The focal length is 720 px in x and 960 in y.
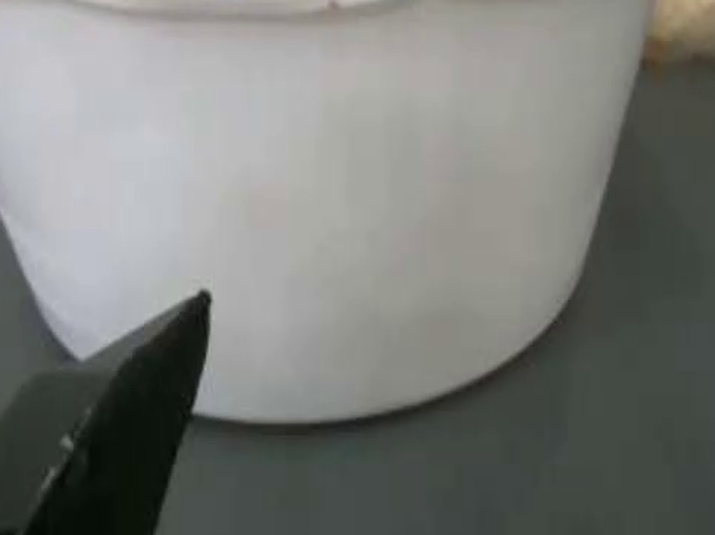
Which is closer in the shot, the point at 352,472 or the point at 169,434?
the point at 169,434

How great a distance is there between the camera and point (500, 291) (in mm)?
186

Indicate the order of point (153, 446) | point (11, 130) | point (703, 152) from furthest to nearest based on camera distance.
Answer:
point (703, 152) → point (11, 130) → point (153, 446)

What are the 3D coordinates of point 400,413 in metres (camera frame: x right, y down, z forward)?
(0.012, 0.030, 0.195)

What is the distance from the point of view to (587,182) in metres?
0.20

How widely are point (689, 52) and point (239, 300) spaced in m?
0.33

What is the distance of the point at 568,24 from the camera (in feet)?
0.50

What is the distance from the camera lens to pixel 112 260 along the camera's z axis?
6.82 inches

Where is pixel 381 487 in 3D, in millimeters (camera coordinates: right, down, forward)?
(6, 41, 177)

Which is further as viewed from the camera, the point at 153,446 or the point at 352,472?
the point at 352,472

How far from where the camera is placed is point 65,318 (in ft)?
0.65

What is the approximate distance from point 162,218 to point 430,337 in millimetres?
67

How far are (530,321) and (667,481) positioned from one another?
5.0cm

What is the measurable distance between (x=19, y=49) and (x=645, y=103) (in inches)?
11.62

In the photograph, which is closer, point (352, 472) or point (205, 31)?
point (205, 31)

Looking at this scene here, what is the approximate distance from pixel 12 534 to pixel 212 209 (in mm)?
84

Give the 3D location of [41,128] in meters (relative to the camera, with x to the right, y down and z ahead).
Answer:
(-0.066, -0.022, 0.162)

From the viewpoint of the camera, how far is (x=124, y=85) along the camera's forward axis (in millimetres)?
146

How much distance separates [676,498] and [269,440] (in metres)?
0.10

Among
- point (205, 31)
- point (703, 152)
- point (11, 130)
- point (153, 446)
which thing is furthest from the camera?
point (703, 152)

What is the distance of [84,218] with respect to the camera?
0.17 metres

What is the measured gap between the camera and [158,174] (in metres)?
0.15

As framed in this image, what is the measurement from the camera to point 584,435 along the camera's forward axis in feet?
0.61
